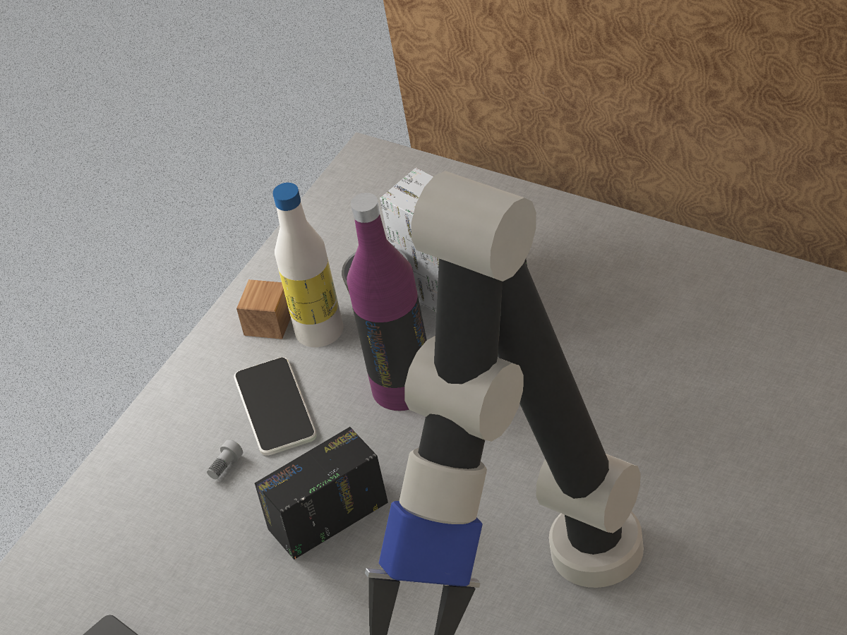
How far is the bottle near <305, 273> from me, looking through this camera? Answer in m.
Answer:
2.78 m
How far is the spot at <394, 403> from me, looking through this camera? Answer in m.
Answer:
2.77 m
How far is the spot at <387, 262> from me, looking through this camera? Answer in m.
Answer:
2.63 m
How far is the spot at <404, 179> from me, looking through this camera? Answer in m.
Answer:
2.82 m
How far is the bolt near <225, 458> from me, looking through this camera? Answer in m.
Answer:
2.74 m
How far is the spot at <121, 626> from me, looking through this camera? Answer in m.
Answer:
2.59 m
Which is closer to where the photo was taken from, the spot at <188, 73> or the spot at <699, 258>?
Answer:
the spot at <699, 258>
